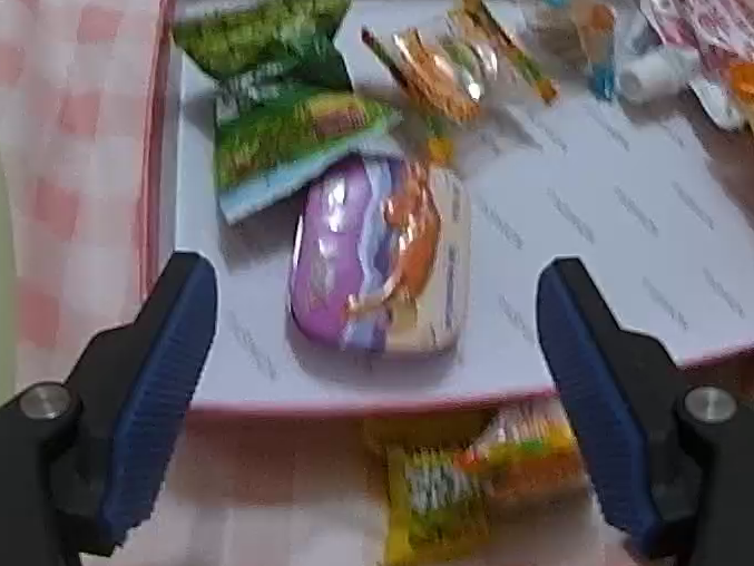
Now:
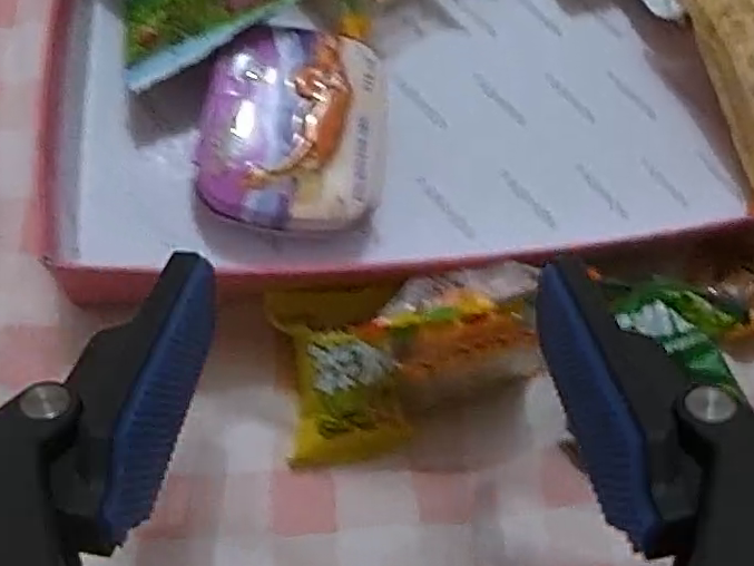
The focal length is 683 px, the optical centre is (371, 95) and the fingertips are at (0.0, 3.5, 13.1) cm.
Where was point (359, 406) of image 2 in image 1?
[447, 520]
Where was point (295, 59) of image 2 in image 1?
[386, 188]
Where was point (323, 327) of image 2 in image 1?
[417, 449]
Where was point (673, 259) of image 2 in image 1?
[728, 369]
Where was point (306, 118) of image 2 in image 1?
[398, 249]
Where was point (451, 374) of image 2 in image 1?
[533, 492]
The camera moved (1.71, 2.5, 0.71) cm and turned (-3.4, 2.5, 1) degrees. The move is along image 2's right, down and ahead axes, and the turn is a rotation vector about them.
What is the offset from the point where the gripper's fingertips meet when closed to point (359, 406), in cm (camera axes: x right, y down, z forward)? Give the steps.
In image 1: (447, 520)
Lens distortion: too large to triangulate
Depth ≈ 14.3 cm
Right of the camera ≈ -0.3 cm
Down from the camera ≈ 7.0 cm
From the fingertips = (right, down, depth) - fingertips = (-0.3, 7.0, 14.3) - (0.0, 3.5, 13.1) = (-0.3, 3.5, 1.2) cm
Is that point where the fingertips would close? no
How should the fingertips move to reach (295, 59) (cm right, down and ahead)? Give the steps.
In image 1: (386, 188)
Lens distortion: small
Without the rotation = (386, 188) rotated by (3.4, -2.5, -1) degrees = (357, 147)
Disparity in y = 147 - 59 = 88 px
Pixels from centre = 147 - 95 = 52 px
Depth = (focal length * move down - pixels from centre * move ahead) / disparity = (683 * 2.5 - 52 * 0.71) / 88 = (1707.5 - 36.92) / 88 = 1670.58 / 88 = 19.0 cm
Right of the camera = (x - centre x) * depth / focal length = (295 - 371) * 19.0 / 683 = -2.1 cm
Down from the camera = (y - centre y) * depth / focal length = (59 - 95) * 19.0 / 683 = -1.0 cm
From the fingertips = (right, down, depth) - fingertips = (-2.1, -1.0, 19.0) - (0.0, 3.5, 13.1) = (-2.1, -4.5, 5.9) cm
Is that point where the fingertips would close? no
